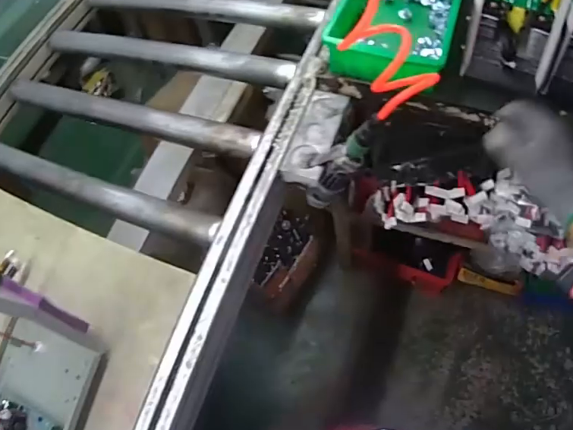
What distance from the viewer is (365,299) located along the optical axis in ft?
4.191

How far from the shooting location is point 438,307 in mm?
1241

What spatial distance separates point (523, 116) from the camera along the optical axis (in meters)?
0.445

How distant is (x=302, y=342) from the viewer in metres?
1.283

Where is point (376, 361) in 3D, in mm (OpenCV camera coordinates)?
(233, 401, 1210)

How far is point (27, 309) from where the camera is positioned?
15.77 inches

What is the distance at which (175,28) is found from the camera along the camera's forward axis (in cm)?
166.5

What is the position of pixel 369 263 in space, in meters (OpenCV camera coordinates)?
(0.224, 0.135, 1.264)

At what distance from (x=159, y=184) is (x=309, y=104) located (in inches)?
15.86

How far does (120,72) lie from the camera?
1785mm

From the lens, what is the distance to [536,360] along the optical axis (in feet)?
3.728

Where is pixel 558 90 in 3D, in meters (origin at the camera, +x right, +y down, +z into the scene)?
(0.401, -0.176, 0.587)

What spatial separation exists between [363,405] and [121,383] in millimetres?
792

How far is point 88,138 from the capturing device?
1.343 metres
